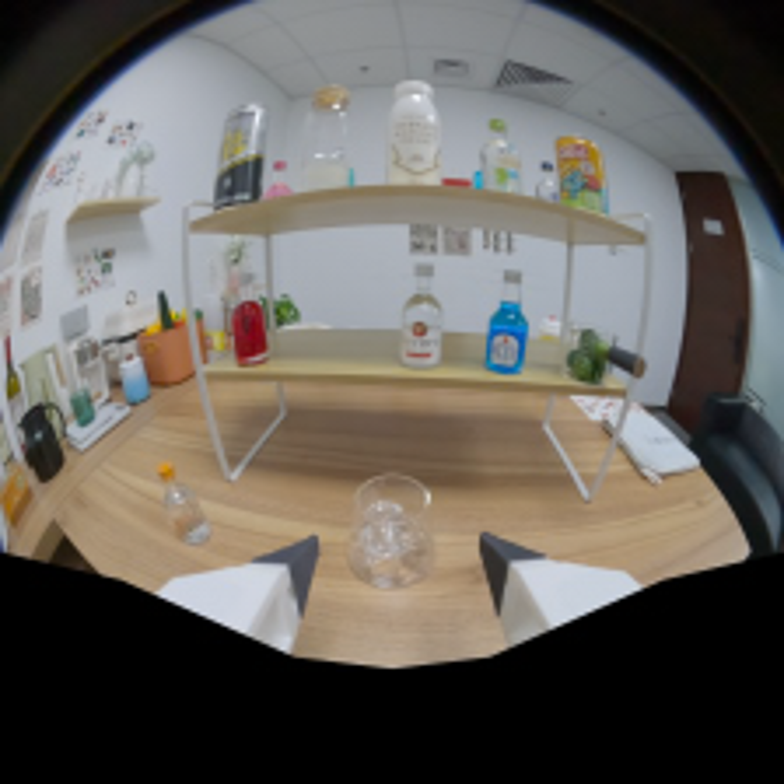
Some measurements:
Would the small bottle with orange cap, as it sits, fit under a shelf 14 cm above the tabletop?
yes
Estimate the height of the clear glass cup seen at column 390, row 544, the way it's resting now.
The clear glass cup seen at column 390, row 544 stands 7.1 cm high.
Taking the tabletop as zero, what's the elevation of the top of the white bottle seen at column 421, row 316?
Measured up from the tabletop, the highest point of the white bottle seen at column 421, row 316 is at 24.6 cm.
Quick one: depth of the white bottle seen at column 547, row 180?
Measured from the camera, the white bottle seen at column 547, row 180 is 28.4 cm away.
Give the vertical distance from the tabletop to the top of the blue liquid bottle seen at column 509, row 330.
Measured up from the tabletop, the highest point of the blue liquid bottle seen at column 509, row 330 is at 24.8 cm.
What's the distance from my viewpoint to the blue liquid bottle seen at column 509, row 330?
The blue liquid bottle seen at column 509, row 330 sits 26.6 cm from the camera.
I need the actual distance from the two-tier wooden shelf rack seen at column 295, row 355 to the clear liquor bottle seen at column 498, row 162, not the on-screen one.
The two-tier wooden shelf rack seen at column 295, row 355 and the clear liquor bottle seen at column 498, row 162 are 30.0 cm apart.
